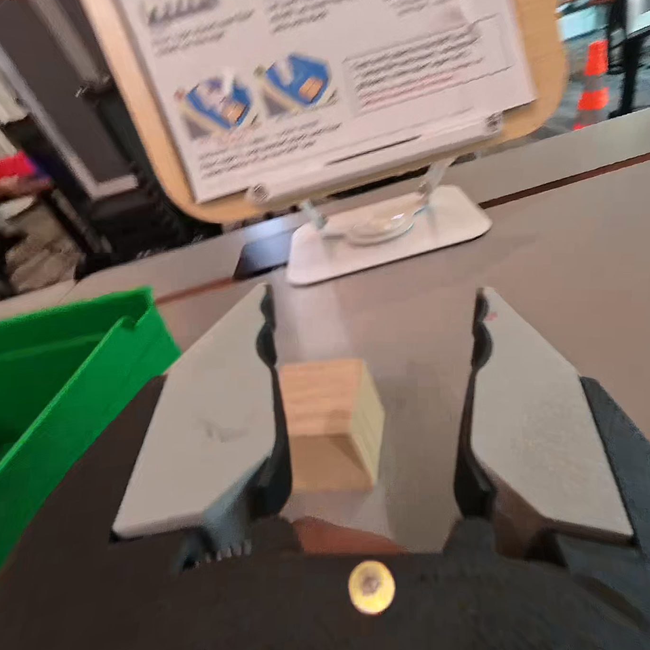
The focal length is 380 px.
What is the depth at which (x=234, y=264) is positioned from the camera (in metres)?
0.511

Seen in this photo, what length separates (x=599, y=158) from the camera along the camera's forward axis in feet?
1.404

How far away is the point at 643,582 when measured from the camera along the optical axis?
0.048m

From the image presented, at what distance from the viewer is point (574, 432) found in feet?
0.230

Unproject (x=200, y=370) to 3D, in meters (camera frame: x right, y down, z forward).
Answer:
(-0.028, 0.010, 0.096)

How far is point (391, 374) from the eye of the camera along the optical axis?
0.267m

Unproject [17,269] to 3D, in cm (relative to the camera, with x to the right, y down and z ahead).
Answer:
(-265.8, -50.9, 380.7)

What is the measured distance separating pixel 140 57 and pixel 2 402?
10.92 inches

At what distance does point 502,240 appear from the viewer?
0.356 metres

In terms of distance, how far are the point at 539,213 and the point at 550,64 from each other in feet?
0.447

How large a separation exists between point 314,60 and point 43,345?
28.3 cm

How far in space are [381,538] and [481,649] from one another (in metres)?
0.157

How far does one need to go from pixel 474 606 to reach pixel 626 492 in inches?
1.41

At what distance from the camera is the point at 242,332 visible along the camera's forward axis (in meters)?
0.108

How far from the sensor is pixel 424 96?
291 mm

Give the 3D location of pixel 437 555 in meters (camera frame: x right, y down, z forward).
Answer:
(0.016, 0.032, 0.052)

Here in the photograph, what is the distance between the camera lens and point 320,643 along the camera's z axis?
46mm
